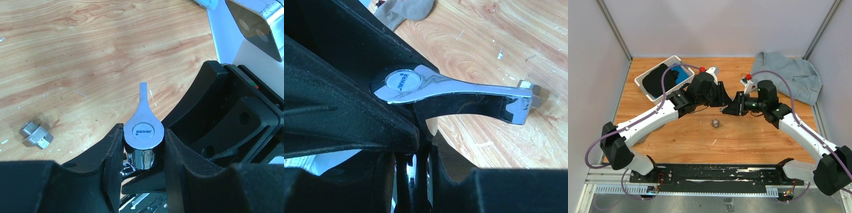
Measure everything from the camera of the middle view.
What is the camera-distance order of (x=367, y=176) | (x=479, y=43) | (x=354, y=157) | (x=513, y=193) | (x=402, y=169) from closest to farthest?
(x=513, y=193), (x=367, y=176), (x=354, y=157), (x=402, y=169), (x=479, y=43)

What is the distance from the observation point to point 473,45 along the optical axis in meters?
0.373

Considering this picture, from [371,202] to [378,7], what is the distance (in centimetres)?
58.9

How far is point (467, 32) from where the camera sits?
386 mm

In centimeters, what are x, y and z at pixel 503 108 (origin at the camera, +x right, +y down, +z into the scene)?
(3.5, 0.1, 10.2)

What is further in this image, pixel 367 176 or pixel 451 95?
pixel 451 95

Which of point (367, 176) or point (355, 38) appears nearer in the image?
point (367, 176)

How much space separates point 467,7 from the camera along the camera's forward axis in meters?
0.391

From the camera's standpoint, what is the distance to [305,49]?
76 mm

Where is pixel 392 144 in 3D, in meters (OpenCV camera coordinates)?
(-0.013, 0.015, 0.088)

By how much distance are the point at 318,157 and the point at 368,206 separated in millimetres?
854

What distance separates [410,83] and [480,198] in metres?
0.069

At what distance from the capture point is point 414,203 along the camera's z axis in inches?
4.62

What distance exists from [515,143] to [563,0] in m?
0.195

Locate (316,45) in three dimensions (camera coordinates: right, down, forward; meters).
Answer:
(-0.053, -0.029, 0.104)

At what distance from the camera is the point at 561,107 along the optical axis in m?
0.271

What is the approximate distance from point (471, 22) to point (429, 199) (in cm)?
33.6

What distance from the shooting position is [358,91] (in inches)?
3.14

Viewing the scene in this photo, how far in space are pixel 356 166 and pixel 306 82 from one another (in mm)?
34

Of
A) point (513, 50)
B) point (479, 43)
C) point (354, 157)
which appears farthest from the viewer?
point (479, 43)

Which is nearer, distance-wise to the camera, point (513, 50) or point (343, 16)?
point (343, 16)

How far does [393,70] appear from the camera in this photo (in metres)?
0.102

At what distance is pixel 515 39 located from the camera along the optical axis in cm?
32.3
